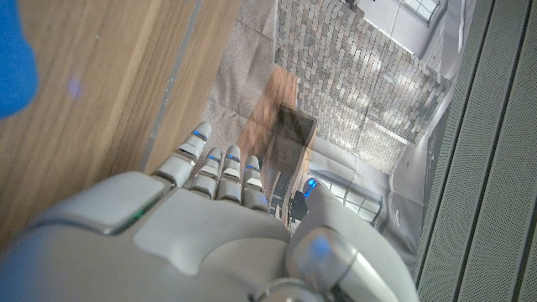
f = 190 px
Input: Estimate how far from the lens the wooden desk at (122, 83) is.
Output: about 13.4 cm
